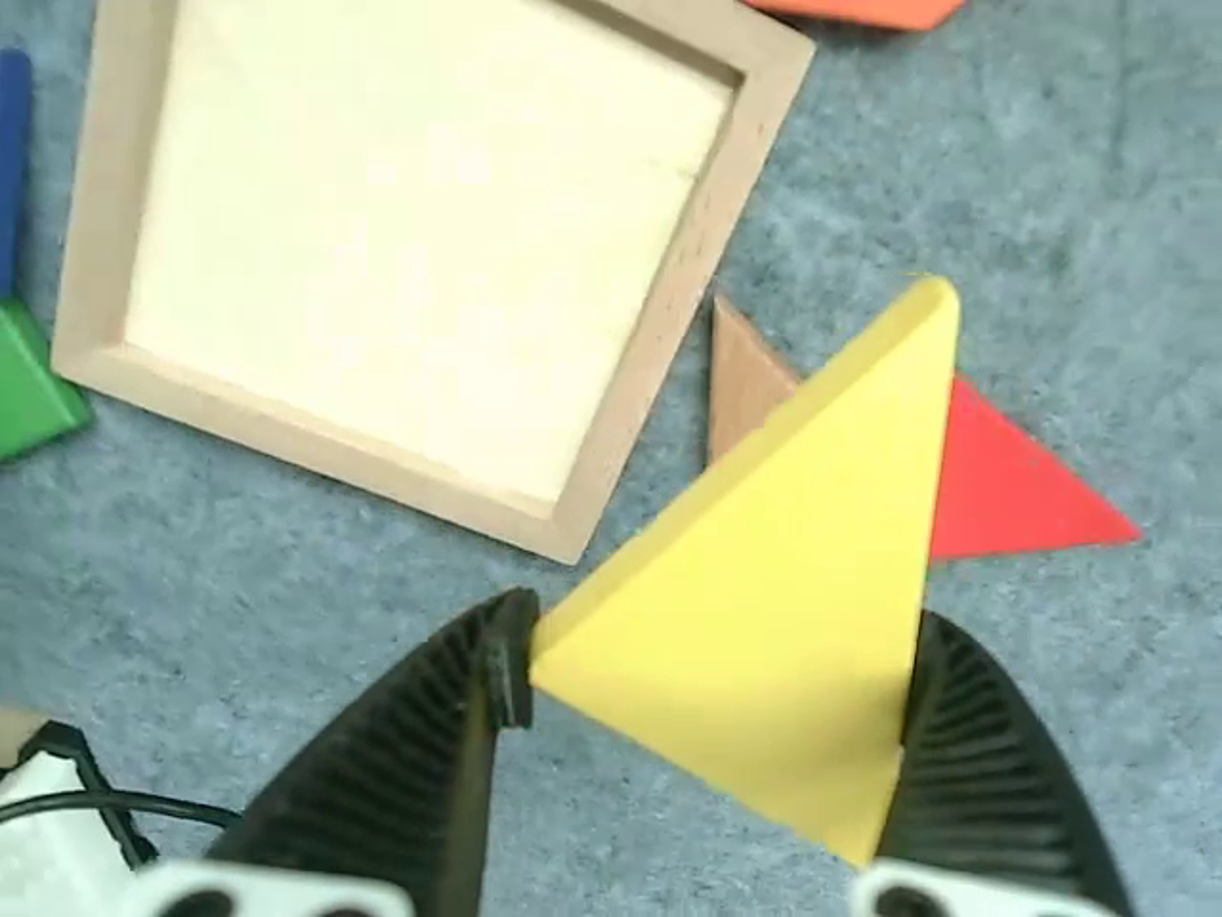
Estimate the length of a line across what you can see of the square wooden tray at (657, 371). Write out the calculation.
True size ≈ 12.2 cm
Opposite edges: (87, 75), (700, 301)
Size in pixels = √((700 - 87)² + (301 - 75)²) = 653 px
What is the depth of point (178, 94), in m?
0.161
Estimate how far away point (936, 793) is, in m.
0.088
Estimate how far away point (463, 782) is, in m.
0.090
